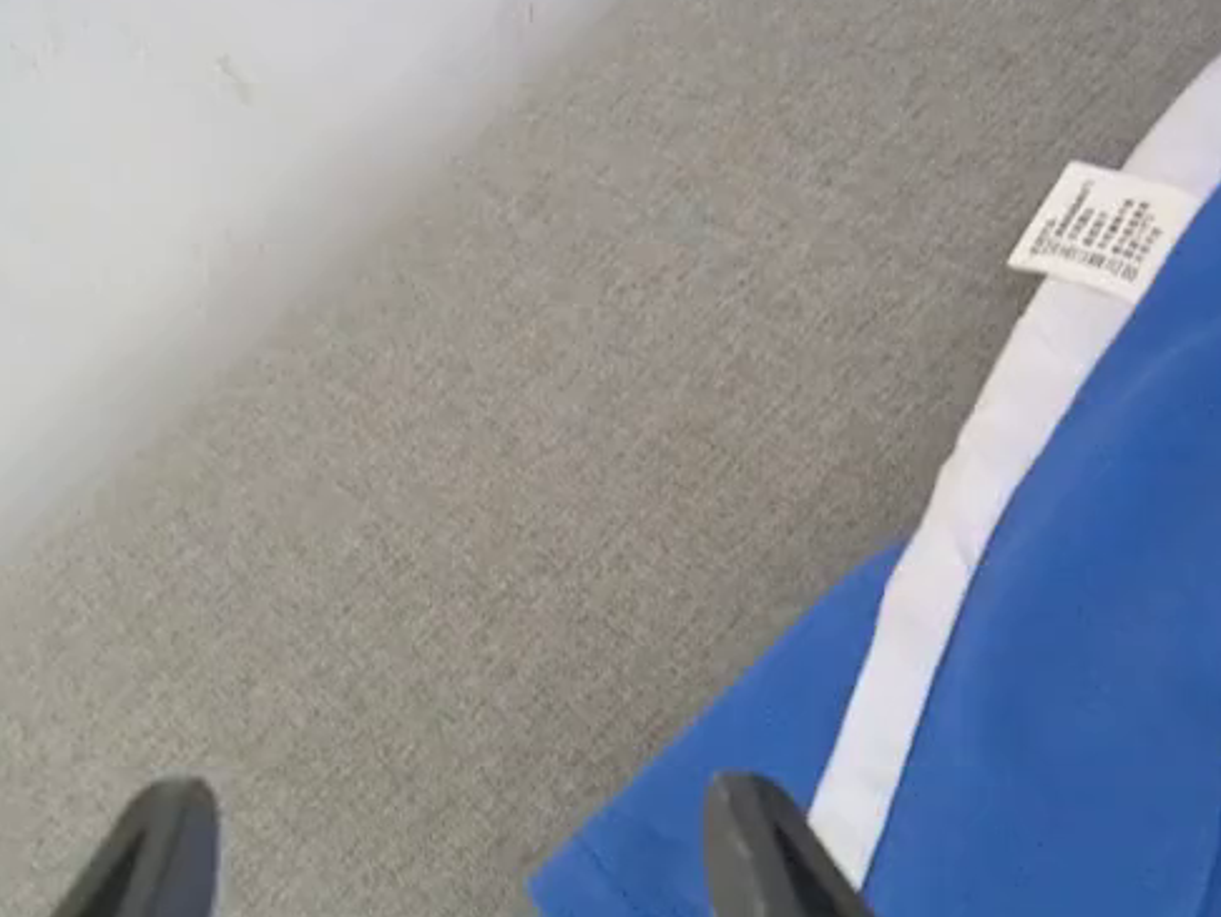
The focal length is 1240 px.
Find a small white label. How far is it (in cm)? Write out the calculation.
Location: (1109, 222)
Edges: (1038, 211), (1168, 249)
Apparent size = sqrt((1168 - 1038)^2 + (249 - 211)^2) = 135 px
True size: about 2.7 cm
Depth = focal length * true size / apparent size = 1240 * 2.7 / 135 = 24.8 cm
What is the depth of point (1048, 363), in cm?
23.4
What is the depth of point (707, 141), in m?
0.338
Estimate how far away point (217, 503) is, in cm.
34.9
